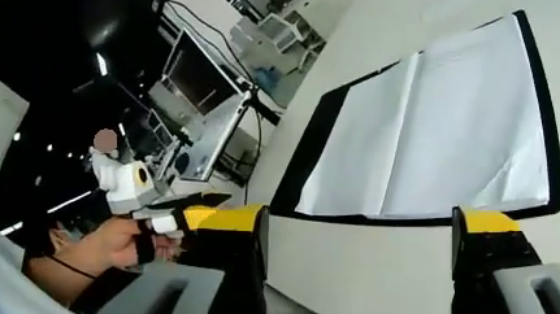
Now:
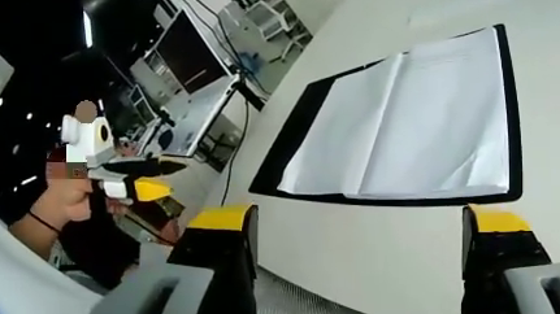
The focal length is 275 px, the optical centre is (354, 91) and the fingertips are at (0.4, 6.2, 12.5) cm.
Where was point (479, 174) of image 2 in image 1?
[515, 185]
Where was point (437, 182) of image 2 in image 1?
[468, 197]
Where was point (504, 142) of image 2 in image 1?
[540, 145]
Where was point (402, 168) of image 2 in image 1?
[426, 182]
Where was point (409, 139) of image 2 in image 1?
[432, 148]
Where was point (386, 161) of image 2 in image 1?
[409, 175]
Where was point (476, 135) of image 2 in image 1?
[508, 139]
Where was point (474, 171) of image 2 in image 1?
[510, 183]
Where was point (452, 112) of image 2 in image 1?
[479, 113]
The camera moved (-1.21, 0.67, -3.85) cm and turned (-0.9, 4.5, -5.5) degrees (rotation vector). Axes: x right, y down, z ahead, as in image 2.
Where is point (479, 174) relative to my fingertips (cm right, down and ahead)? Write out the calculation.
Same point in image 1: (515, 185)
Lens distortion: too large to triangulate
Depth by eye ≈ 25.5 cm
Right of the camera ≈ 13.0 cm
Down from the camera ≈ 8.6 cm
Offset = (right, down, depth) - fingertips = (13.0, 8.6, 25.5) - (0.4, 6.2, 12.5) = (12.6, 2.4, 13.0) cm
Would closing now pinch that exact spot? no
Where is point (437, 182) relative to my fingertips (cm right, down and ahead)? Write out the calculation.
Same point in image 1: (468, 197)
Lens distortion: too large to triangulate
Depth by eye ≈ 28.0 cm
Right of the camera ≈ 9.1 cm
Down from the camera ≈ 9.9 cm
Offset = (right, down, depth) - fingertips = (9.1, 9.9, 28.0) - (0.4, 6.2, 12.5) = (8.7, 3.7, 15.5) cm
Would closing now pinch that exact spot? no
